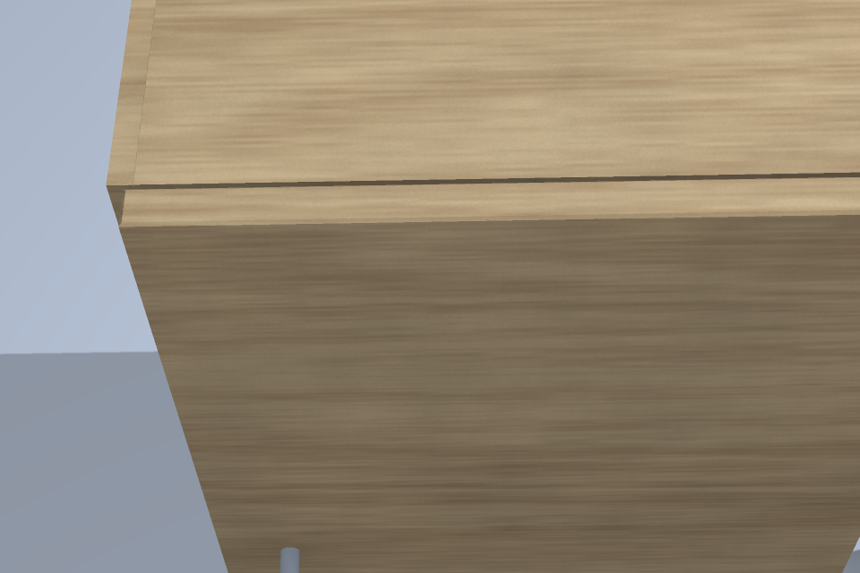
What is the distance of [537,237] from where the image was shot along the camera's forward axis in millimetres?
474

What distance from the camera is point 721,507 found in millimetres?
629

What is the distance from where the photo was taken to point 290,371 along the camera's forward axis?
539mm

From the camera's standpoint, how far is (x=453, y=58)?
0.501m

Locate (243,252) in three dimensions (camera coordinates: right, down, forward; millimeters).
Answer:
(-57, -11, 480)

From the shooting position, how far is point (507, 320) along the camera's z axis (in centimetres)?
51.3

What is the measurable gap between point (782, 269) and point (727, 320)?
0.032 metres

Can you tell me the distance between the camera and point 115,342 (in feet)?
3.662

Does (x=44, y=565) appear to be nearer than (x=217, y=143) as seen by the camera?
No

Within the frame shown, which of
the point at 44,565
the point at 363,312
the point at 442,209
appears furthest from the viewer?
the point at 44,565

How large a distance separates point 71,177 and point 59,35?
14.9cm

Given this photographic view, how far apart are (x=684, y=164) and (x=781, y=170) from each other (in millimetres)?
29

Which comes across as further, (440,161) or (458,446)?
(458,446)

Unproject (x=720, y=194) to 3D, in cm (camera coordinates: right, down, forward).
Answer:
(8.7, -2.7, 46.9)

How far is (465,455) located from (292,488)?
72 millimetres

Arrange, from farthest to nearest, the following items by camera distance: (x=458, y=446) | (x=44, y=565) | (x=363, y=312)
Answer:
(x=44, y=565), (x=458, y=446), (x=363, y=312)

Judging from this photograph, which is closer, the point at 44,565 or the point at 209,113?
the point at 209,113

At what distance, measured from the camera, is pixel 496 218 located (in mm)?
467

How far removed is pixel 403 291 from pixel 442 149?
0.158ft

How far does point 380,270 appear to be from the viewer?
0.488 m

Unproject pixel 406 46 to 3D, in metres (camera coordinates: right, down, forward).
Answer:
(-0.008, -0.077, 0.505)

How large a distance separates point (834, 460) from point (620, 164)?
0.184 m

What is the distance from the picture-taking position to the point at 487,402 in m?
0.557
